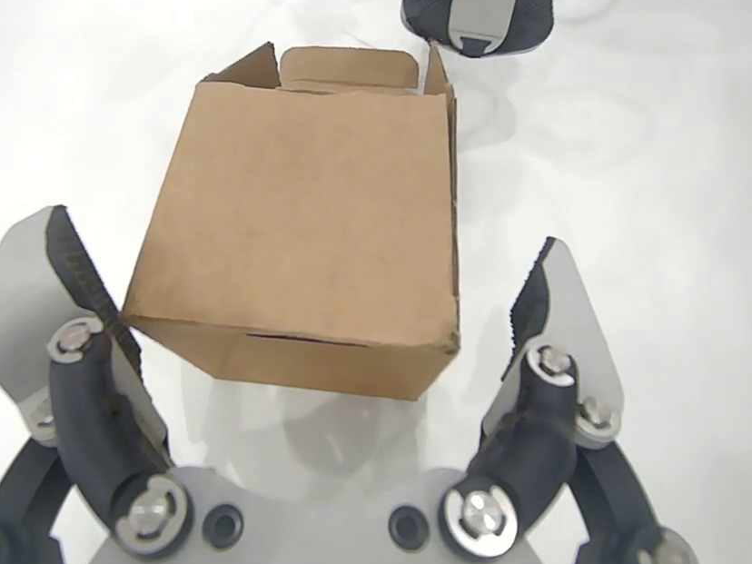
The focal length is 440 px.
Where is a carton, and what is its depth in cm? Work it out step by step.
Location: (311, 225)
Edges: (152, 214), (455, 226)
Size in the image = √((455 - 152)² + (226 - 214)²) = 303 px
Actual size ≈ 7.9 cm
Depth = focal length · actual size / size in the image = 440 · 7.9 / 303 = 11.5 cm
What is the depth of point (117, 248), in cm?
20.5
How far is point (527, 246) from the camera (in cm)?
19.3
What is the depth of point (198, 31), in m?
0.281
